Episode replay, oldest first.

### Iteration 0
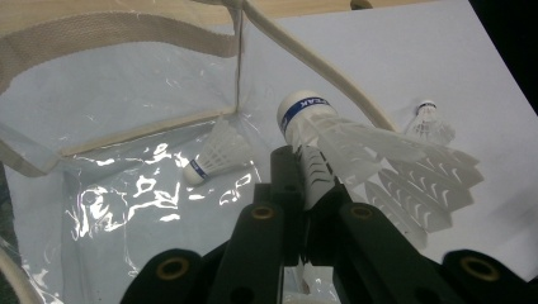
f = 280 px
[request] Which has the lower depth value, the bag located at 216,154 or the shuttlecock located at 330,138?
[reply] The shuttlecock, I think.

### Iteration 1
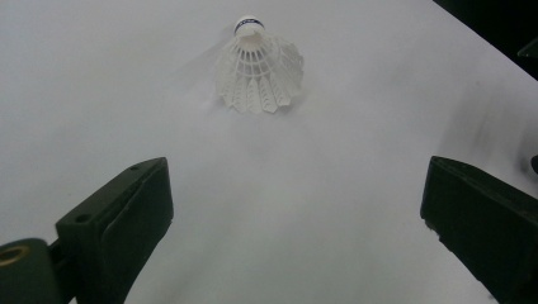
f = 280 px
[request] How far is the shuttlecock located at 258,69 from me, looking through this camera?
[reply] The camera is 8.9 inches from the shuttlecock located at 258,69.
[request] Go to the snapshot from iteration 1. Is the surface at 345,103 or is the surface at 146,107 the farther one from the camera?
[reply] The surface at 345,103 is the more distant one.
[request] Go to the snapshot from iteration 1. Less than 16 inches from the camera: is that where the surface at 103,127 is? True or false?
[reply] True
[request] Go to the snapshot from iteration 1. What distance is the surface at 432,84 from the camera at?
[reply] It's roughly 11.0 inches from the lens.
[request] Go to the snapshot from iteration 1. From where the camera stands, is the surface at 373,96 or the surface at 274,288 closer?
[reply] Looks like the surface at 274,288.
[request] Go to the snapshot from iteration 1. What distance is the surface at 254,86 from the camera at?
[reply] Its depth is about 8.6 inches.
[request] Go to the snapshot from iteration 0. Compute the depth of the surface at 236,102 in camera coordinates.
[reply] Its depth is about 14.2 inches.
